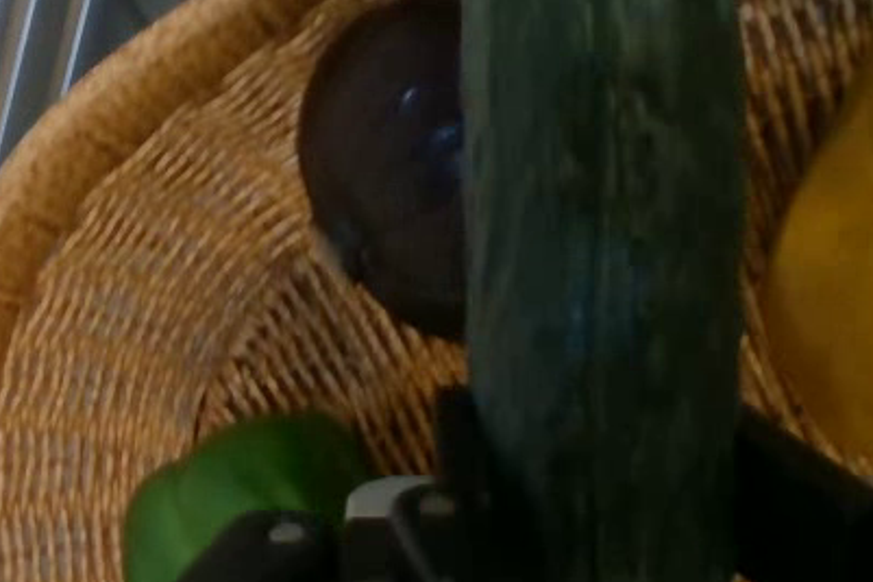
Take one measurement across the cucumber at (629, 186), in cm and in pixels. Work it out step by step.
Physical span ≈ 3.2 cm
Opposite edges: (464, 186), (743, 186)
Span in the image = 743 − 464 = 279 px
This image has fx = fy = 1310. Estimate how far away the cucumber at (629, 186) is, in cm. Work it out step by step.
Distance = focal length × physical span / span in the image = 1310 × 3.2 / 279 = 15.0 cm
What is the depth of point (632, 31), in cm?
14.3
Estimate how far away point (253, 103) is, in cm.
32.3
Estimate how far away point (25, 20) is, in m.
0.470
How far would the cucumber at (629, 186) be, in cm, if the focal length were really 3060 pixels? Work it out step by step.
Distance = focal length × physical span / span in the image = 3060 × 3.2 / 279 = 35.1 cm
